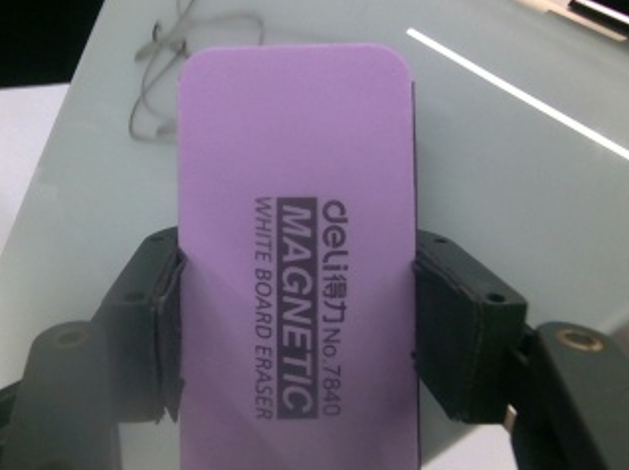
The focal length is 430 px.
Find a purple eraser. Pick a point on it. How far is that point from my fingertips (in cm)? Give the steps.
Where the fingertips would meet: at (288, 257), depth ≈ 11.2 cm
Purple eraser: at (299, 395), depth ≈ 8.8 cm
Forward = object depth - fingertip depth = 8.8 - 11.2 = -2.4 cm
Right of the fingertips ≈ 0.0 cm
Down from the fingertips ≈ 2.7 cm
Total distance = √(forward² + right² + down²) = √((-2.4)² + 0.0² + 2.7²) = 3.6 cm
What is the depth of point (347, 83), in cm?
8.6
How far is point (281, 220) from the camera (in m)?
0.09
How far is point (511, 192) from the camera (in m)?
0.10
